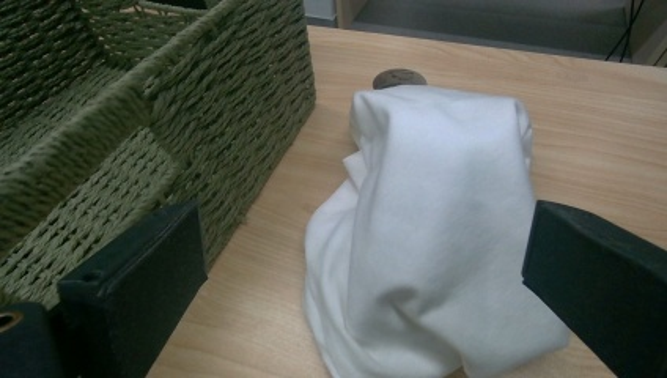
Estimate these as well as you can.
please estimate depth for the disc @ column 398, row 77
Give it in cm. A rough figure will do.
approximately 33 cm
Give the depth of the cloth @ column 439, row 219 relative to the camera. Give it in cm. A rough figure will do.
approximately 15 cm
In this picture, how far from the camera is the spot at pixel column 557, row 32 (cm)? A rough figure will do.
approximately 143 cm
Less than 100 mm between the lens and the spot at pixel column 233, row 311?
no
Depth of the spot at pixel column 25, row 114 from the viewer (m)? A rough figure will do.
approximately 0.32 m
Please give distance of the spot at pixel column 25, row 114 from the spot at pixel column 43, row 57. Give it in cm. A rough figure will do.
approximately 6 cm
